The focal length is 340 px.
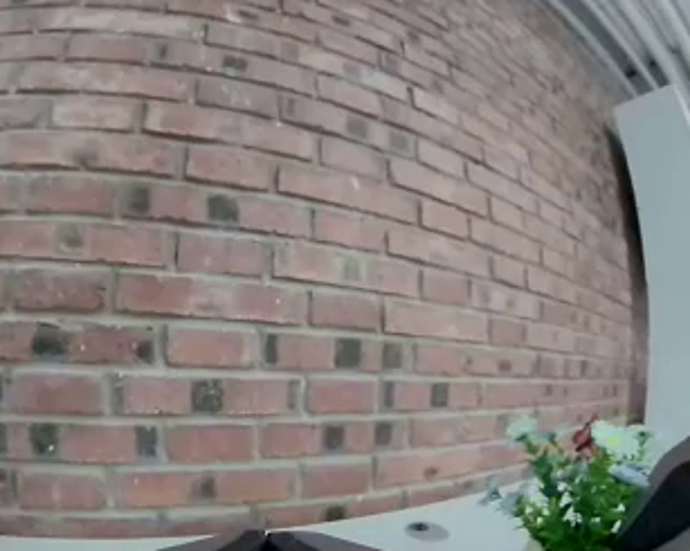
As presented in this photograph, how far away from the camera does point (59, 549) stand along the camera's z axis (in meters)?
0.187

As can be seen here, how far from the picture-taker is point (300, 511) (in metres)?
0.377

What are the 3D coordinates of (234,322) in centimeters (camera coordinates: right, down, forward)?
(-13.0, 5.3, 39.0)

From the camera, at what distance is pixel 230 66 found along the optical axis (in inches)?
18.11

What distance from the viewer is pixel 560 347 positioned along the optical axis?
747 mm

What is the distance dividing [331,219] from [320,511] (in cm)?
40.6

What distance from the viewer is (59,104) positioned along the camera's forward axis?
0.332m

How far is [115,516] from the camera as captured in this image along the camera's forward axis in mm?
262

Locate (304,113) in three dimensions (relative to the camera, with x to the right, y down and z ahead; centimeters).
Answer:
(-5.1, -23.9, 50.3)

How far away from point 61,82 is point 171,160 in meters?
0.192

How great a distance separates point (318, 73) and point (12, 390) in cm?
61.0

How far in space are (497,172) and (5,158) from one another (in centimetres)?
82.0

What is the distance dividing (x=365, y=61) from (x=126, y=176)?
448mm

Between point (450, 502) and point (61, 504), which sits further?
point (450, 502)

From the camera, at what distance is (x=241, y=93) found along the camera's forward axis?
459 millimetres

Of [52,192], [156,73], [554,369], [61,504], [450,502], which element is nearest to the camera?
[61,504]

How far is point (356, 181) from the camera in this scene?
52.2cm

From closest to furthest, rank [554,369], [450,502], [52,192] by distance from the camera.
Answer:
1. [52,192]
2. [450,502]
3. [554,369]

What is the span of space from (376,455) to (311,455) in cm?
10.7

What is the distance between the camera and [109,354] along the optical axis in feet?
1.007

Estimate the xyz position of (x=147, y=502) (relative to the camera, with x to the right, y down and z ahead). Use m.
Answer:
(-0.221, 0.256, 0.286)

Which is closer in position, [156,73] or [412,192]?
[156,73]

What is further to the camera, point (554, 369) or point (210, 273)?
point (554, 369)
